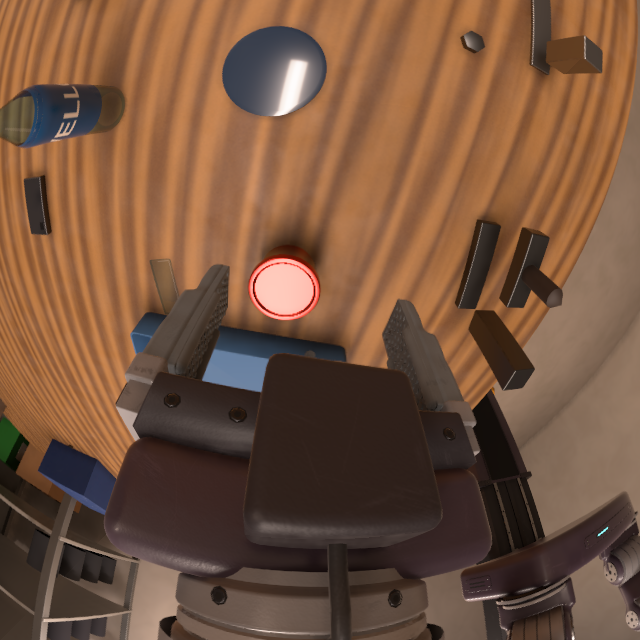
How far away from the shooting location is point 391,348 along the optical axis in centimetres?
15.1

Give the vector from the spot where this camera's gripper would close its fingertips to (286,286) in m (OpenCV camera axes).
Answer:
(-0.029, -0.023, 0.120)

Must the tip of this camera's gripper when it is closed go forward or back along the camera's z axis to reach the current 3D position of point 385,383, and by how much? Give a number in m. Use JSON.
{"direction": "back", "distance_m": 0.103}

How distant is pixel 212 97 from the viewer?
199 mm

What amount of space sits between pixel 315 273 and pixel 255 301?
0.070 metres

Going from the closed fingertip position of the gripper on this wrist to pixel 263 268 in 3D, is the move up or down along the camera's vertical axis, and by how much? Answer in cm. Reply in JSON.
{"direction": "up", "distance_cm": 4.0}

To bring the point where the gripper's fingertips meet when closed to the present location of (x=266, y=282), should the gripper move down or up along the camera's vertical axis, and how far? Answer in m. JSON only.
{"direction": "up", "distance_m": 0.027}

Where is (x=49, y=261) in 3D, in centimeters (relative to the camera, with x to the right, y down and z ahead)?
(-43.4, -9.4, 29.1)

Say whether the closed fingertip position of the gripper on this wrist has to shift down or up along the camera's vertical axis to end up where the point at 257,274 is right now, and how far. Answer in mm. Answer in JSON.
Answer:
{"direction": "up", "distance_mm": 35}

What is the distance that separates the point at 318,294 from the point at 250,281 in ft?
0.229

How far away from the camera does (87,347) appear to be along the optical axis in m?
0.401

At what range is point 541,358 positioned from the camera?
156.0 centimetres

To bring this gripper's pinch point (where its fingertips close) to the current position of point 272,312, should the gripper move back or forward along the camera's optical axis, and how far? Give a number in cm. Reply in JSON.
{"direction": "forward", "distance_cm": 13.9}

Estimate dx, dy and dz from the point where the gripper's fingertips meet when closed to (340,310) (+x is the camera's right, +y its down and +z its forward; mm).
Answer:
(31, -2, 198)

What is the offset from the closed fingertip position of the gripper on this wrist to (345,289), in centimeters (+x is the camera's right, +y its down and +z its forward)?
(3.6, -2.7, 17.9)

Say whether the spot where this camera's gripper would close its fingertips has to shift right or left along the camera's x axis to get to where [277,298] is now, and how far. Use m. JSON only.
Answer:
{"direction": "left", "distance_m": 0.039}

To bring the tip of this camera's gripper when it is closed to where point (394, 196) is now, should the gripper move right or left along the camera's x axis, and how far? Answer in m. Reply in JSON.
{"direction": "right", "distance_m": 0.083}

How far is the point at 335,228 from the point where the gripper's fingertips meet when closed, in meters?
0.161

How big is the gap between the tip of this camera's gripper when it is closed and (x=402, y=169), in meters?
0.192

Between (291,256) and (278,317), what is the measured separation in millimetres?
71
